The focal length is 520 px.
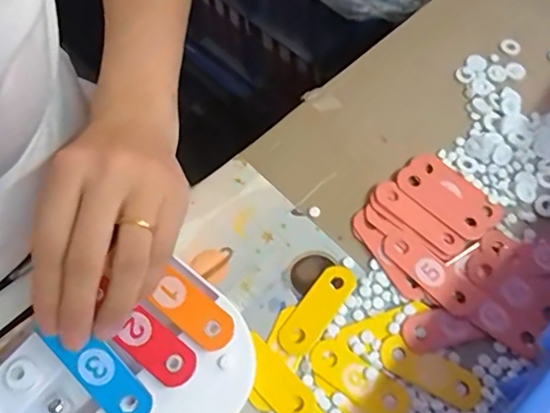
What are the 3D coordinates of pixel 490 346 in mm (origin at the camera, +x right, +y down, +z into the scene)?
(135, 88, 328)

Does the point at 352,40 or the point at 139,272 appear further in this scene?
the point at 352,40

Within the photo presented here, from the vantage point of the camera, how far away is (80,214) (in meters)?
0.243

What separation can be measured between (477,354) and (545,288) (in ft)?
0.214

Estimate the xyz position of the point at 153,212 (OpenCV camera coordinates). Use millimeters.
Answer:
(-59, 3, 253)

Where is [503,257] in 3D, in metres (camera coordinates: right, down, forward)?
(0.152, 0.034, 0.348)

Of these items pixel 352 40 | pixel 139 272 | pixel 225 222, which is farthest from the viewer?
pixel 352 40

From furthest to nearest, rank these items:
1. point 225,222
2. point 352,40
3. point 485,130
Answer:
point 352,40 > point 485,130 > point 225,222

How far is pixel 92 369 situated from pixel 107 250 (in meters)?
0.068

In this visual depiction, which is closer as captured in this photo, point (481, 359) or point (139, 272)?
point (139, 272)

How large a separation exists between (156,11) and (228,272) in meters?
0.176

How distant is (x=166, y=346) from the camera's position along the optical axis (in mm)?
284

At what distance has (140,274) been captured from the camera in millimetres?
249

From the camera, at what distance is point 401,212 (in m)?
0.357

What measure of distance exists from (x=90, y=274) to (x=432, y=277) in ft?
0.686

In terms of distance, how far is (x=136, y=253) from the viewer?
0.247 m

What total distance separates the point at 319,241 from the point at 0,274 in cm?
20.0

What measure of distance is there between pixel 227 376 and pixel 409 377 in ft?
0.365

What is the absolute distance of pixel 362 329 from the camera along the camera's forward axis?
32.7 cm

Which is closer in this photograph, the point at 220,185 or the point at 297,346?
the point at 297,346

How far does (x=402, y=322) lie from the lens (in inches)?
12.90

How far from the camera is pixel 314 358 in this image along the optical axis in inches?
12.57

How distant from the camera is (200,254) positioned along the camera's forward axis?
0.346 m
